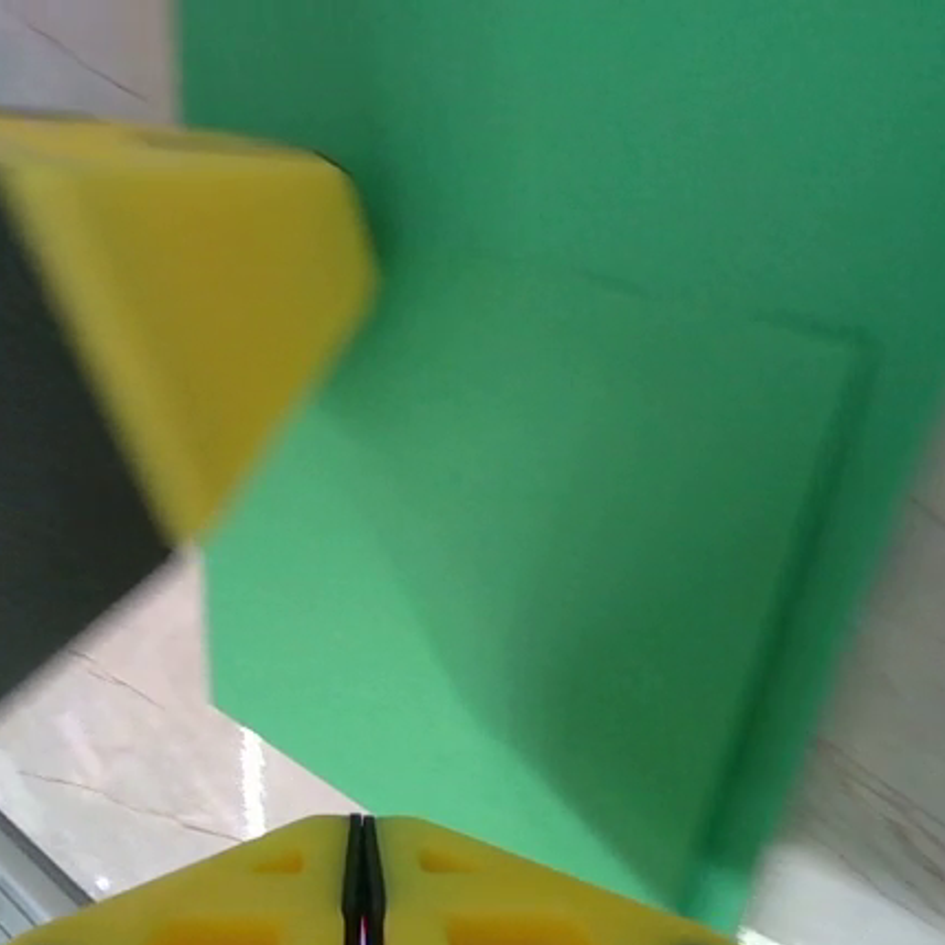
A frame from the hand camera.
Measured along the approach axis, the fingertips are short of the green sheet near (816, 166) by 0.8 cm.
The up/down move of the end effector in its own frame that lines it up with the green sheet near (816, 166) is 6.8 cm up.
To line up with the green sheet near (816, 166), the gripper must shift right.
